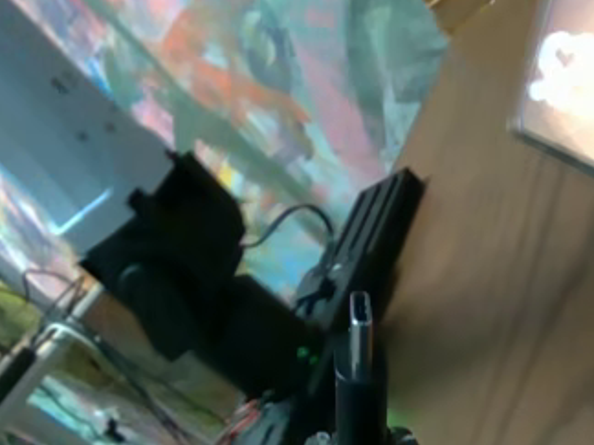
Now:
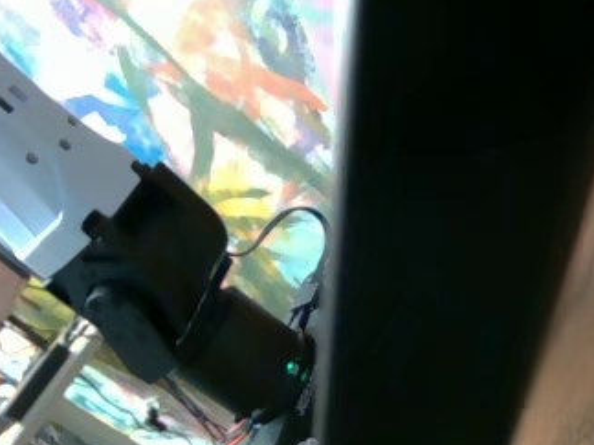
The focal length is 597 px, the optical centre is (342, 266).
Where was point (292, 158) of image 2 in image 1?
[273, 167]
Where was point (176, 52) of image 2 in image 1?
[164, 59]
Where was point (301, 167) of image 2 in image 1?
[281, 177]
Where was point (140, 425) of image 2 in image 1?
[98, 436]
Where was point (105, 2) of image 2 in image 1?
[95, 6]
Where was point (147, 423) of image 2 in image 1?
[106, 435]
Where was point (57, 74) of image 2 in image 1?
hidden
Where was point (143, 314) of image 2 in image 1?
[171, 292]
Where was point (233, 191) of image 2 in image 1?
hidden
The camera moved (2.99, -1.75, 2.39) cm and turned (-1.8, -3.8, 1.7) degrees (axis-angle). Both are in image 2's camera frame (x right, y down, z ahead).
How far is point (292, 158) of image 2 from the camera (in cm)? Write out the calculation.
Same point in image 1: (273, 167)
Lens distortion: small
Corrected for the turn = (273, 167) rotated by (1.8, 3.8, -1.7) degrees = (309, 150)
Parallax in x = 309 - 292 = 17 px
Pixels from centre = 309 - 342 = -33 px
Depth = (focal length · move right - pixels from centre · move ahead) / parallax = (597 · 2.99 - (-33) · 2.39) / 17 = (1785.03 - (-78.87)) / 17 = 1863.9 / 17 = 109.6 cm
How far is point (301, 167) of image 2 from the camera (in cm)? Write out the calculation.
Same point in image 1: (281, 177)
Lens distortion: small
Corrected for the turn = (281, 177) rotated by (1.8, 3.8, -1.7) degrees = (318, 159)
Parallax in x = 318 - 301 = 17 px
Pixels from centre = 318 - 342 = -24 px
Depth = (focal length · move right - pixels from centre · move ahead) / parallax = (597 · 2.99 - (-24) · 2.39) / 17 = (1785.03 - (-57.36)) / 17 = 1842.39 / 17 = 108.4 cm
